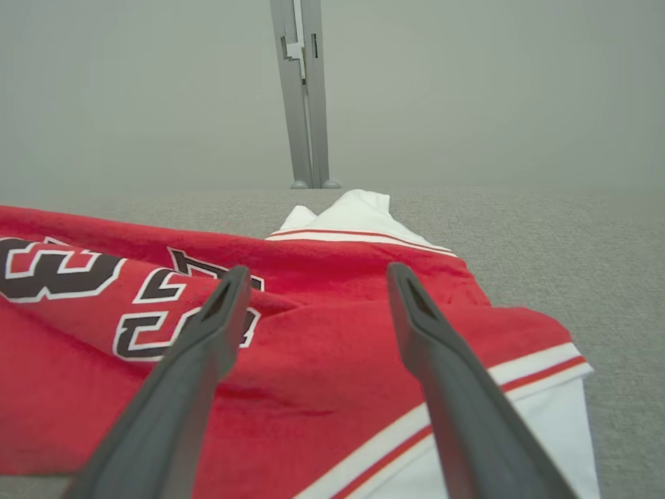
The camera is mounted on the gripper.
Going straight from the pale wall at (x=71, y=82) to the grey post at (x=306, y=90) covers 473 millimeters.
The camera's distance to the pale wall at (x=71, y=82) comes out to 622 millimeters.
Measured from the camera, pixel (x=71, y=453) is 154 millimeters away.
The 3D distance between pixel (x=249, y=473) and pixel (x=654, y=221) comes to 384 millimeters.
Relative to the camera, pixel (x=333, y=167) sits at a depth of 679 millimeters.
